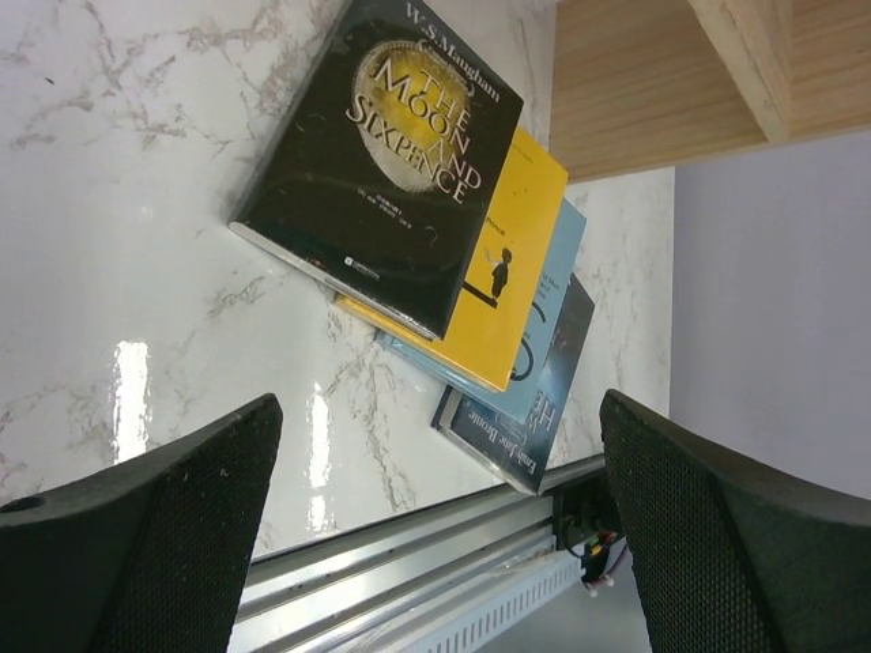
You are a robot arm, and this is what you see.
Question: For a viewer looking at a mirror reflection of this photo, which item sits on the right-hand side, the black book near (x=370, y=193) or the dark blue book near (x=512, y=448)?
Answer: The black book.

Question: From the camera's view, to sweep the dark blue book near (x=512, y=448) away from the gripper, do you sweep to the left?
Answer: No.

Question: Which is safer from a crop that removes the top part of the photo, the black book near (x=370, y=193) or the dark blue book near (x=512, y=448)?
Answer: The dark blue book.

